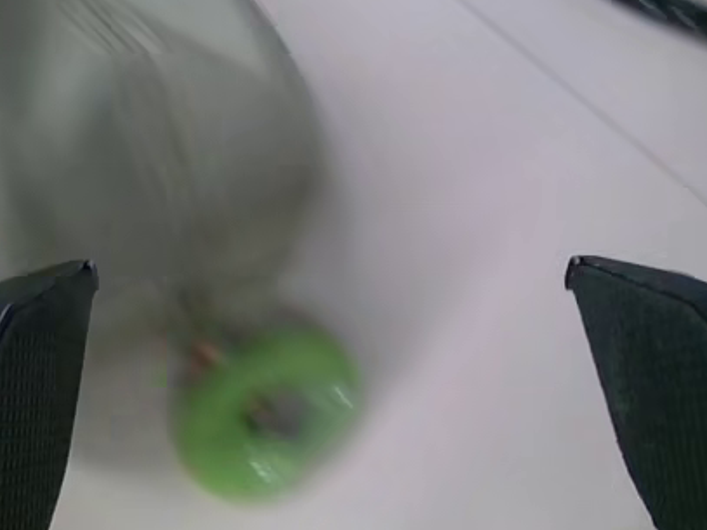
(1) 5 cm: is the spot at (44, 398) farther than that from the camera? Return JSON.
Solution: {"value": true}
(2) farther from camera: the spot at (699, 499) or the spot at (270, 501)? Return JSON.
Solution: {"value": "spot at (270, 501)"}
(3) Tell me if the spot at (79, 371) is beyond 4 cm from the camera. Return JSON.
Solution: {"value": true}
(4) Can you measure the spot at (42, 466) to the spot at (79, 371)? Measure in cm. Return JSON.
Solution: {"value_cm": 1.8}
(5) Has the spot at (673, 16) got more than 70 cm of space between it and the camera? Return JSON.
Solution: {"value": false}
